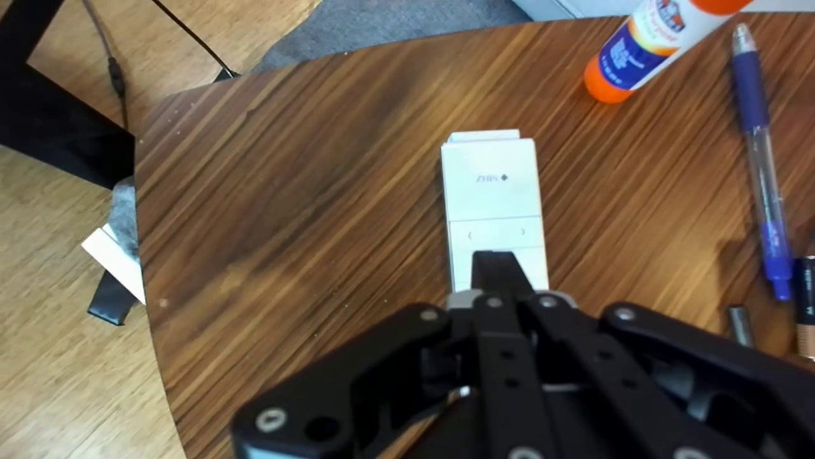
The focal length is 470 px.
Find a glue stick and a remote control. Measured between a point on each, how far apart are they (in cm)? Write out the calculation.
Glue stick: pixel (636, 53), depth ~ 19.5 cm
Remote control: pixel (494, 203), depth ~ 21.2 cm
Offset in the image plane ~ 8.3 cm
Depth offset = 21.2 - 19.5 = 1.7 cm
Total distance = sqrt(offset in the image plane**2 + depth offset**2) = sqrt(8.3**2 + 1.7**2) = 8.5 cm
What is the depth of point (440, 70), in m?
0.234
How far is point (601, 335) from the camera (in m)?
0.107
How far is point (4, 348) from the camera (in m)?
1.089
